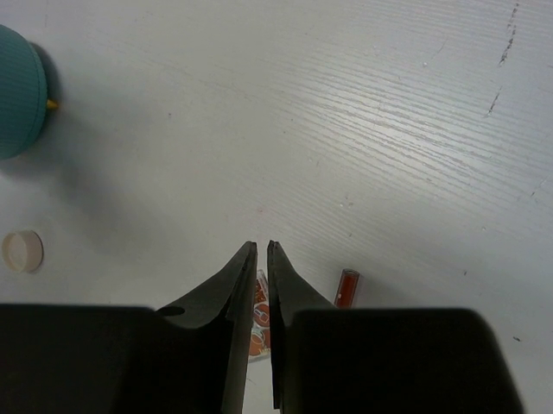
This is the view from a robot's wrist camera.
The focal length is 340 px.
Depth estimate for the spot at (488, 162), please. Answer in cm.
Maybe 22.1 centimeters.
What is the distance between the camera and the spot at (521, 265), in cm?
Roughly 21.7 centimeters from the viewpoint.
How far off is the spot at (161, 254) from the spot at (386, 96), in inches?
That's roughly 9.6 inches.
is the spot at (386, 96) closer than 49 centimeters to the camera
Yes
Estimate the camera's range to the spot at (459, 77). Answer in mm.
Looks like 226 millimeters.
